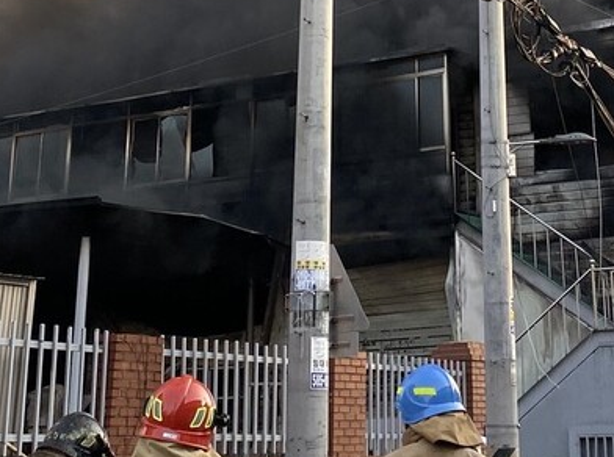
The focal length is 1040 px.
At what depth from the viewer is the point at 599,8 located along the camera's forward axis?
20.3m

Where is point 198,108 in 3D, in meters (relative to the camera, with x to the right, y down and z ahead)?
(-2.11, -2.37, 20.97)

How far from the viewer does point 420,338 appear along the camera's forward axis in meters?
18.3

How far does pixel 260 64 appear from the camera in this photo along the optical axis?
21985 mm

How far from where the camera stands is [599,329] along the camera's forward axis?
14.8 meters

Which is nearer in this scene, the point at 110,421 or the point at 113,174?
the point at 110,421

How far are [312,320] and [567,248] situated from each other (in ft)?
42.9

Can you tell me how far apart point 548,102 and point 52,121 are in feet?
34.6

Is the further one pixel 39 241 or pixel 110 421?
pixel 39 241

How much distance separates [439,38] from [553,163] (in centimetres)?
367

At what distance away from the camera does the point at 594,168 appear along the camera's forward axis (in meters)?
19.3

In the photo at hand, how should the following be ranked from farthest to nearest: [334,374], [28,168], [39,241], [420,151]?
[28,168] > [420,151] > [39,241] > [334,374]

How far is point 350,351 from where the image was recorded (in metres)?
16.9

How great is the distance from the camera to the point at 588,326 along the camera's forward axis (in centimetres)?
1641

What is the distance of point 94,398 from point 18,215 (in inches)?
167

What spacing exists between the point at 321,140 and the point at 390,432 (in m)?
3.35

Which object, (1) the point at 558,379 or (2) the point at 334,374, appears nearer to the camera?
(2) the point at 334,374

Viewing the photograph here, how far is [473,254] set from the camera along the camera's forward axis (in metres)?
17.9

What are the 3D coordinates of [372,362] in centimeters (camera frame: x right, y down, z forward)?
(57, 116, 909)

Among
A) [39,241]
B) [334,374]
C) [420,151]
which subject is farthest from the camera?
[420,151]

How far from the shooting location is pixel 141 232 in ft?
36.9

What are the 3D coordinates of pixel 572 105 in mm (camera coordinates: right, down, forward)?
(5083, -2359, 19570)

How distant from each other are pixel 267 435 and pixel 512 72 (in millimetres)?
13390
